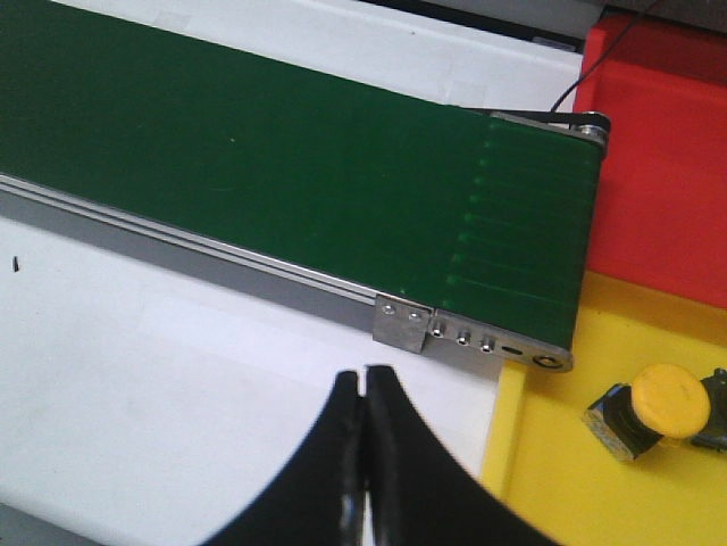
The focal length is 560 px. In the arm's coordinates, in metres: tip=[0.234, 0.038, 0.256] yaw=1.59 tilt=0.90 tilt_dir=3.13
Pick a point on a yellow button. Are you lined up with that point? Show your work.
Yellow button: pixel (670, 400)
Going straight down, the gripper lands at: (359, 533)
Error right in the picture ≈ 0.157 m
Error up in the picture ≈ 0.053 m
Picture right, in the arm's axes = (cos(yaw), sin(yaw)) = (cos(1.59), sin(1.59)) = (-0.019, 1.000)
Picture up, in the arm's axes = (-sin(yaw), cos(yaw)) = (-1.000, -0.019)
Move = error right × picture right + error up × picture up = 0.157 × (-0.019, 1.000) + 0.053 × (-1.000, -0.019) = (-0.056, 0.156) m
New position = tip + move = (0.234, 0.038) + (-0.056, 0.156) = (0.178, 0.194) m
Distance to move = √((-0.056)² + 0.156²) = 0.166 m
Lined up (within 0.02 m)? 0.166 ≥ 0.02, so no
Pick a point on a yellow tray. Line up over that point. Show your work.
Yellow tray: pixel (546, 466)
Going straight down, the gripper lands at: (359, 533)
Error right in the picture ≈ 0.114 m
Error up in the picture ≈ 0.036 m
Picture right, in the arm's axes = (cos(yaw), sin(yaw)) = (cos(1.59), sin(1.59)) = (-0.019, 1.000)
Picture up, in the arm's axes = (-sin(yaw), cos(yaw)) = (-1.000, -0.019)
Move = error right × picture right + error up × picture up = 0.114 × (-0.019, 1.000) + 0.036 × (-1.000, -0.019) = (-0.038, 0.113) m
New position = tip + move = (0.234, 0.038) + (-0.038, 0.113) = (0.196, 0.151) m
Distance to move = √((-0.038)² + 0.113²) = 0.119 m
Lined up to begin with (within 0.02 m)? 0.119 ≥ 0.02, so no
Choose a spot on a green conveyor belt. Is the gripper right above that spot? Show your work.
Green conveyor belt: pixel (445, 207)
Going straight down, the gripper lands at: (359, 533)
Error right in the picture ≈ 0.054 m
Error up in the picture ≈ 0.176 m
Picture right, in the arm's axes = (cos(yaw), sin(yaw)) = (cos(1.59), sin(1.59)) = (-0.019, 1.000)
Picture up, in the arm's axes = (-sin(yaw), cos(yaw)) = (-1.000, -0.019)
Move = error right × picture right + error up × picture up = 0.054 × (-0.019, 1.000) + 0.176 × (-1.000, -0.019) = (-0.177, 0.051) m
New position = tip + move = (0.234, 0.038) + (-0.177, 0.051) = (0.057, 0.089) m
Distance to move = √((-0.177)² + 0.051²) = 0.184 m
Lined up (within 0.02 m)? 0.184 ≥ 0.02, so no
